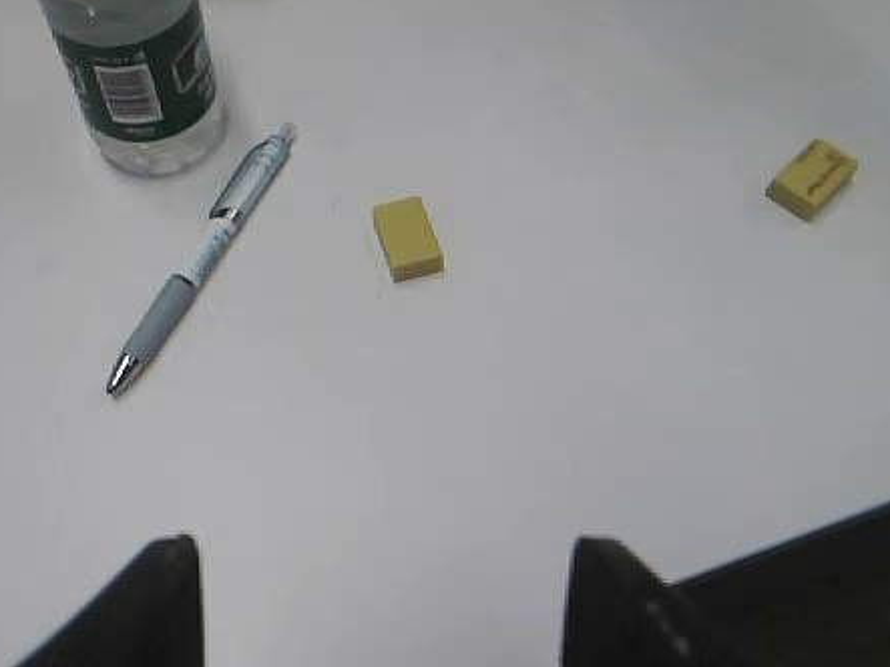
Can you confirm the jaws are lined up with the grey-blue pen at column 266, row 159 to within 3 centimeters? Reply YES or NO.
NO

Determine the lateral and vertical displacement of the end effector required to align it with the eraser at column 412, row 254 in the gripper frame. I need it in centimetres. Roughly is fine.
2 to the right / 4 down

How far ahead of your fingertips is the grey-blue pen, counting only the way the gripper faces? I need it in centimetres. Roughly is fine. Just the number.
33

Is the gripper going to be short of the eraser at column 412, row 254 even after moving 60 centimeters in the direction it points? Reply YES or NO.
NO

